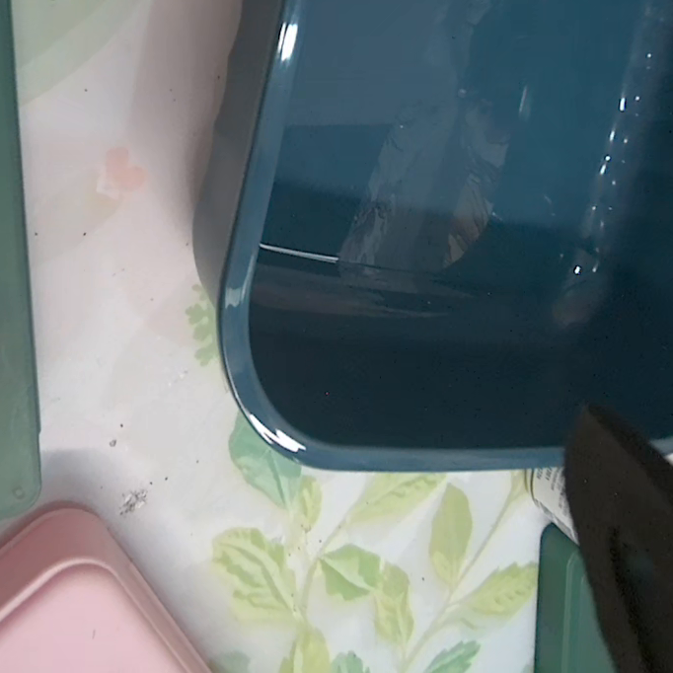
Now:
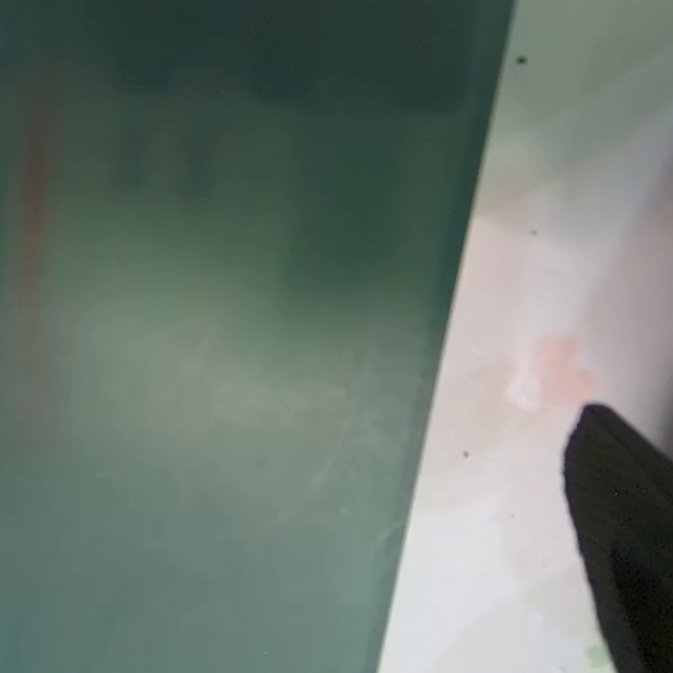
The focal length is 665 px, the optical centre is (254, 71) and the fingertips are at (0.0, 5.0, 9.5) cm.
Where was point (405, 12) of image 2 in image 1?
out of view
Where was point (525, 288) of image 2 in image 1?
[89, 123]
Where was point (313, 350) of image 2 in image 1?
out of view
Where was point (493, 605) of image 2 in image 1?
[129, 337]
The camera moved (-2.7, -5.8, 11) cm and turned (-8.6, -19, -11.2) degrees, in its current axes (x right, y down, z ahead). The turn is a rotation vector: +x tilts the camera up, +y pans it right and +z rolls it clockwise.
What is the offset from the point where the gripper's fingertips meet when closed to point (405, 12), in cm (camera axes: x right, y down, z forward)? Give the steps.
Same point in image 1: out of view, so can't triangulate
Estimated depth: about 7.8 cm
Right of the camera = (x - centre x) * depth / focal length = (405 - 254) * 7.8 / 665 = 1.8 cm
Down from the camera = (y - centre y) * depth / focal length = (12 - 71) * 7.8 / 665 = -0.7 cm
Offset = (right, down, depth) - fingertips = (1.8, -0.7, 7.8) - (0.0, 5.0, 9.5) = (1.8, -5.7, -1.7) cm
Between the fingers? no
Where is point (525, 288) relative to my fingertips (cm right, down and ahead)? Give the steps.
Same point in image 1: (89, 123)
Lens distortion: small
Corrected for the turn = (89, 123) rotated by (8.6, 19, 11.2) degrees = (315, 12)
Disparity in y = 12 - 288 = -276 px
Pixels from centre = 12 - 71 = -59 px
Depth = (focal length * move down - pixels from centre * move ahead) / disparity = (665 * (-5.8) - (-59) * 11) / (-276) = (-3857 - (-649)) / (-276) = -3208 / (-276) = 11.6 cm
Right of the camera: about 4.7 cm
Down from the camera: about 3.6 cm
Offset = (right, down, depth) - fingertips = (4.7, 3.6, 11.6) - (0.0, 5.0, 9.5) = (4.7, -1.4, 2.1) cm
Between the fingers? no
